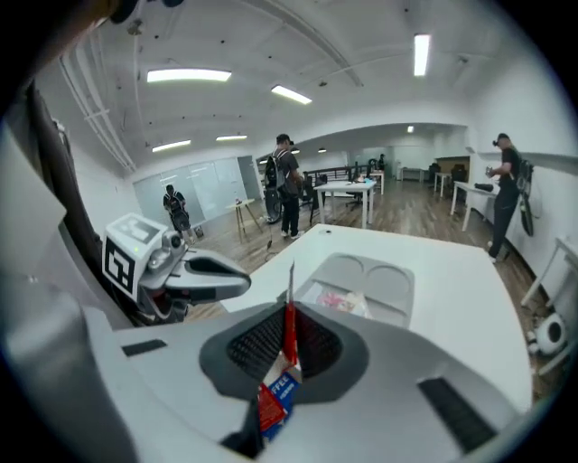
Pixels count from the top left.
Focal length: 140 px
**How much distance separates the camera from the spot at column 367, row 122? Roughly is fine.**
2.8 metres

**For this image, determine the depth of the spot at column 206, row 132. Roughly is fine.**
3.9 metres

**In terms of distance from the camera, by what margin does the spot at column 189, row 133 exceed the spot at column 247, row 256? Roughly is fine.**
1.4 metres

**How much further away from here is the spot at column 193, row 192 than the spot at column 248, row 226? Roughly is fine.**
0.9 metres

